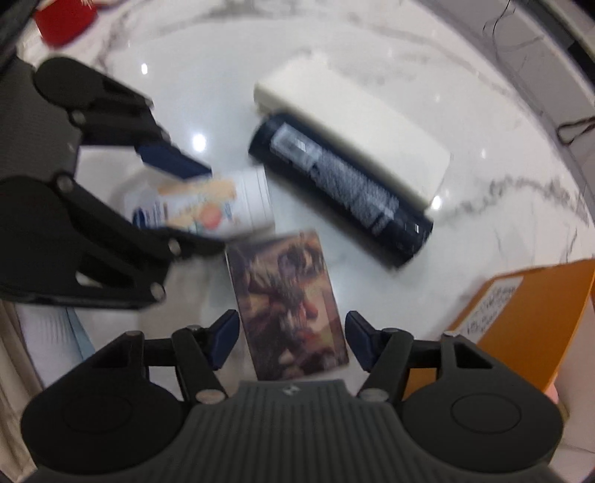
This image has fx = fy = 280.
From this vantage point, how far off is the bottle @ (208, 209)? 16.3 cm
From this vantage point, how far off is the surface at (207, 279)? 18.6 cm
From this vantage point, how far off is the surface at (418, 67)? 24.2 cm
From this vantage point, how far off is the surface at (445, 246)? 20.6 cm
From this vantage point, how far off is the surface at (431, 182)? 18.0 cm
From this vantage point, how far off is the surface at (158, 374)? 16.9 cm
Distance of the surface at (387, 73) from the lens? 23.4 cm
